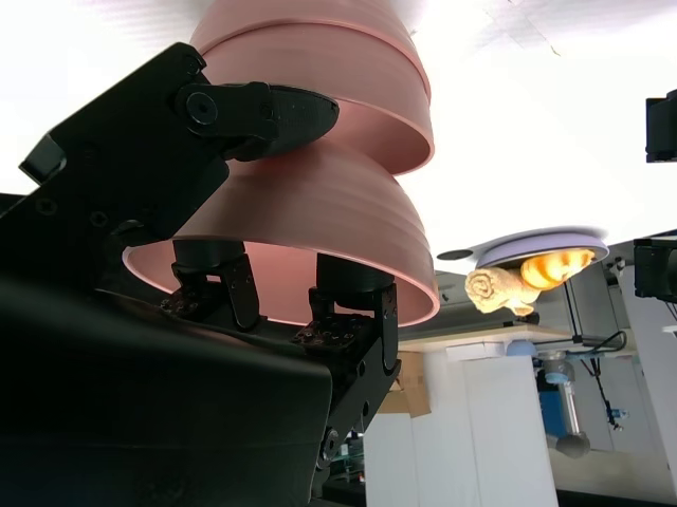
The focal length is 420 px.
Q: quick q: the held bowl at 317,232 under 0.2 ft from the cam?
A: Nope
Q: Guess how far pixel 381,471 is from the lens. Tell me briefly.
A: Pixel 381,471 sits about 7.4 ft away.
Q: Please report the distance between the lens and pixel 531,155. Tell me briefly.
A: About 1.3 ft from the camera.
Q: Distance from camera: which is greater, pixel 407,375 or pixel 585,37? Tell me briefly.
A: Pixel 407,375, I'd say.
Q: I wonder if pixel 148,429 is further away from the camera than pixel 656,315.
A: Nope
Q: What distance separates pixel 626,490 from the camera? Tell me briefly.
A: Approximately 10.3 ft.
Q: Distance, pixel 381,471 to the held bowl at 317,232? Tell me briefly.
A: It comes to 8.0 ft.
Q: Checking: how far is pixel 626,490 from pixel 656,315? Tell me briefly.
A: 5.8 ft or so.
